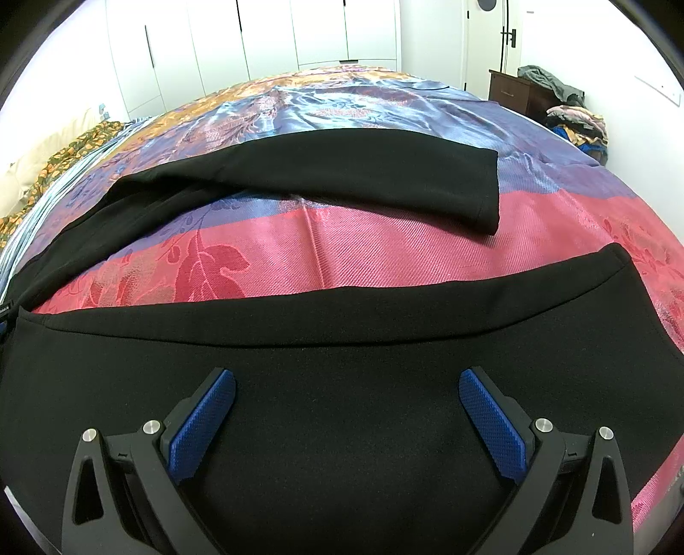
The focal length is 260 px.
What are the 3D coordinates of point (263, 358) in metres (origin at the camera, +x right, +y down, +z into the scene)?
(-0.038, 0.030, 0.111)

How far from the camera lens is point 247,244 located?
6.20 inches

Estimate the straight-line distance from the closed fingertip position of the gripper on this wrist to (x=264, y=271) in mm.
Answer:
70

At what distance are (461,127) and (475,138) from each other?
3.9cm

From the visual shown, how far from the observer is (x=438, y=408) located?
0.304ft

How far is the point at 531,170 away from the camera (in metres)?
0.195

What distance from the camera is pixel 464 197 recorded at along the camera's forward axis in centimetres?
15.1

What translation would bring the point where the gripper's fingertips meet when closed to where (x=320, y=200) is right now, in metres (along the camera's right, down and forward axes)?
(-0.019, -0.100, 0.043)

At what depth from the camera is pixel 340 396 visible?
99mm

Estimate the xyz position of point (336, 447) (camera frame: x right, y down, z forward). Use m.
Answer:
(-0.004, 0.058, 0.085)

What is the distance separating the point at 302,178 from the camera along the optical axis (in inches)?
6.83

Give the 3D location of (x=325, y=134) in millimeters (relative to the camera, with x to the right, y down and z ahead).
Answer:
(-18, -130, 187)

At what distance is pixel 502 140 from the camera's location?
9.24 inches

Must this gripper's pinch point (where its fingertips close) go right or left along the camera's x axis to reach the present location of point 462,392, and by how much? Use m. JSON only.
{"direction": "right", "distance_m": 0.047}

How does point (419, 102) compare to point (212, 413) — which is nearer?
point (212, 413)

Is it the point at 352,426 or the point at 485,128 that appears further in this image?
the point at 485,128

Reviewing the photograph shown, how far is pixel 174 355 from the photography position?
0.111 meters

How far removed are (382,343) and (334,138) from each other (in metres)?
0.165

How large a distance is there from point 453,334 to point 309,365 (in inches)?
2.61

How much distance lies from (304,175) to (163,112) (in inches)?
96.21

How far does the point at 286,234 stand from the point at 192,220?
91 millimetres

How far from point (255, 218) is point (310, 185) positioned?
45 mm

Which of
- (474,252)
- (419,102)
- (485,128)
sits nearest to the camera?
(474,252)

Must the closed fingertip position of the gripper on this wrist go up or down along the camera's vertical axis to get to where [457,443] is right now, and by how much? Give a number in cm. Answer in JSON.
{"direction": "down", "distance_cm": 2.1}

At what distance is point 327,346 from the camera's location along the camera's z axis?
11.3 centimetres

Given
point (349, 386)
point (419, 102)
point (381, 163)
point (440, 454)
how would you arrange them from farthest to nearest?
1. point (419, 102)
2. point (381, 163)
3. point (349, 386)
4. point (440, 454)

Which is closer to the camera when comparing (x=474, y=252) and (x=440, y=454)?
(x=440, y=454)
